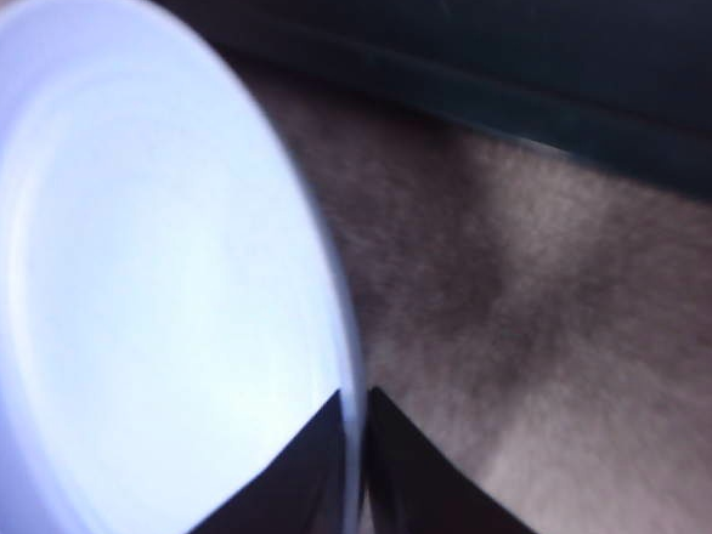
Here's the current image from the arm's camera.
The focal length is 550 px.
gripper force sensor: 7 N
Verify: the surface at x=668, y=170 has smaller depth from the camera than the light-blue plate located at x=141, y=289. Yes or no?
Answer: Yes.
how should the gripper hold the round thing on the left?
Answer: pinch it gently by the rim and keep it steady so it doesn't slip or chip.
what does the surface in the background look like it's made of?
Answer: it looks like a soft, fuzzy fabric or carpet, though the blur makes it hard to be sure.
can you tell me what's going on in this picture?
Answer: a pale, bluish-white round dish fills the left side, with the dark tips of the gripper right by its rim. behind it is a mottled brownish-grey surface, and a dark, straight-edged thing runs across the top. the whole shot is pretty blurry.
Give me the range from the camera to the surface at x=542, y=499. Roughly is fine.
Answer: It's about 13cm away.
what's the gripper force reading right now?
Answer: it's reading 7 N.
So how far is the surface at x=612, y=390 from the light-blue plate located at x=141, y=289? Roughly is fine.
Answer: The distance is about 13cm.
